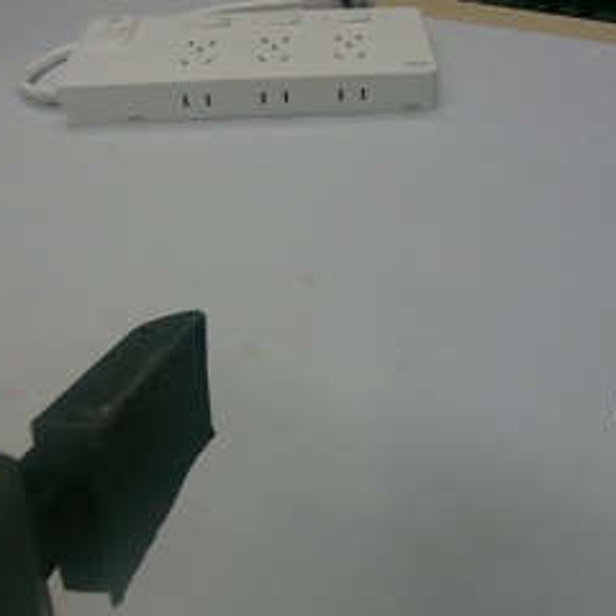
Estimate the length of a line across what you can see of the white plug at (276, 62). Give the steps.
True size ≈ 21.2 cm
Edges: (61, 71), (431, 57)
Apparent size = √((431 - 61)² + (71 - 57)²) = 370 px
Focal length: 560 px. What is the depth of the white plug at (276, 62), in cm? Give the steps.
Depth = focal length × true size / apparent size = 560 × 21.2 / 370 = 32.1 cm
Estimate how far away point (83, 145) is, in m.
0.311
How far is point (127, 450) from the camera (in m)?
0.069
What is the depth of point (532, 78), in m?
0.352
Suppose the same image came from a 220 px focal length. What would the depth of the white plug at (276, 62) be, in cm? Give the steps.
Depth = focal length × true size / apparent size = 220 × 21.2 / 370 = 12.6 cm
